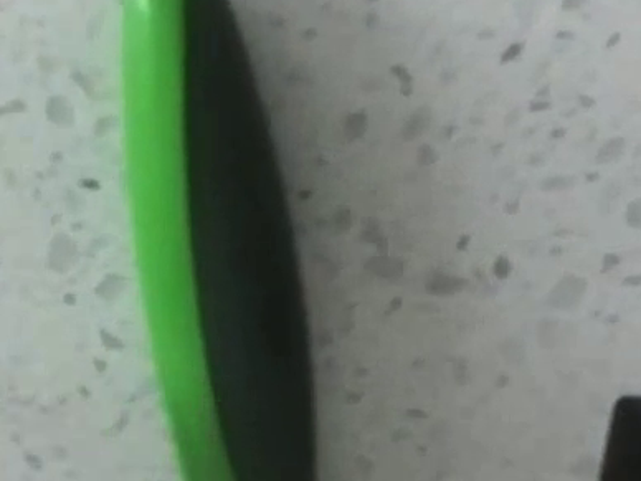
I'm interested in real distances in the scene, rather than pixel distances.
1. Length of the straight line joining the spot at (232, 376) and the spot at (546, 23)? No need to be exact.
approximately 6 cm
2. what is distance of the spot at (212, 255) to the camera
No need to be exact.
approximately 15 cm
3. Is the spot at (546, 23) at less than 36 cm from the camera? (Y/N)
Y
